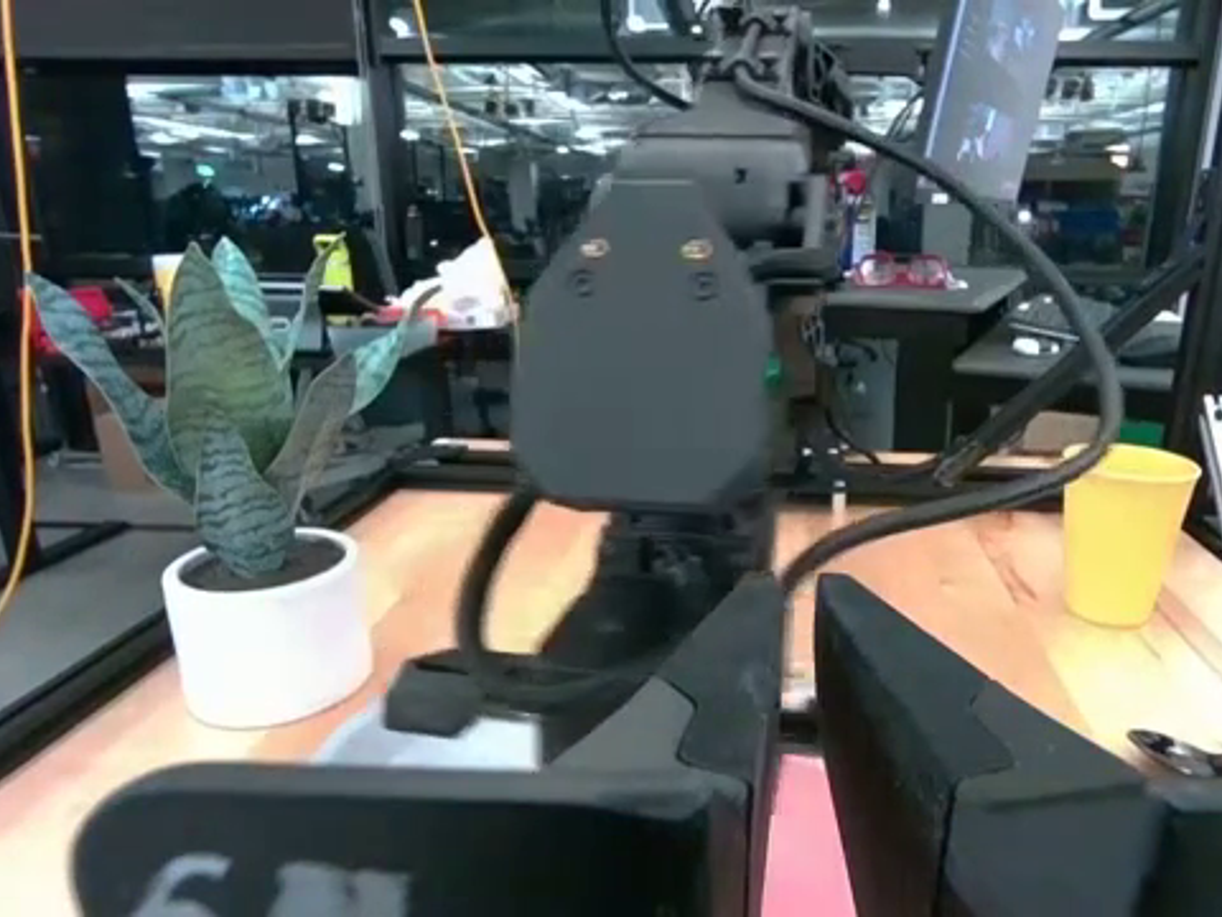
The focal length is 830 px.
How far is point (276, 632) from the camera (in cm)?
41.3
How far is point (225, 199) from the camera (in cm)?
347.9
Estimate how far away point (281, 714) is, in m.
0.425
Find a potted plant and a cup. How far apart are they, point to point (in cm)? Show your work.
Potted plant: pixel (235, 436), depth ≈ 39.3 cm
Cup: pixel (1129, 497), depth ≈ 51.5 cm
Gap in the image plane ≈ 49.0 cm
Depth gap = 51.5 − 39.3 = 12.2 cm
Total distance = √(gap in the image plane² + depth gap²) = √(49.0² + 12.2²) = 50.5 cm
